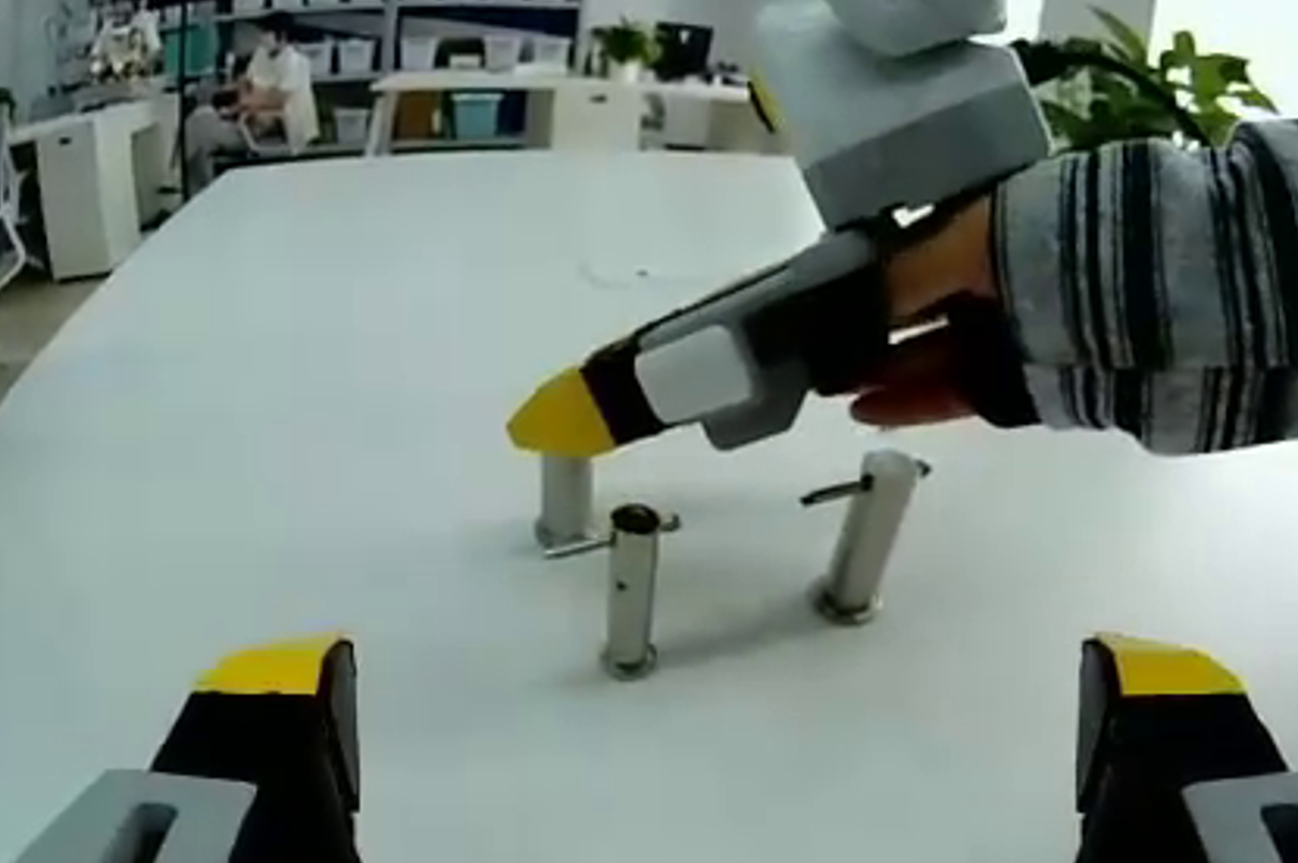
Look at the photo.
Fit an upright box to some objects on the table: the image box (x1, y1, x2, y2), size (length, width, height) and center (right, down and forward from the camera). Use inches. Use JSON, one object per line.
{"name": "silver metal cylinder", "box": [601, 503, 663, 679], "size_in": [0.6, 0.3, 2.4], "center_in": [-0.2, 2.0, 7.5]}

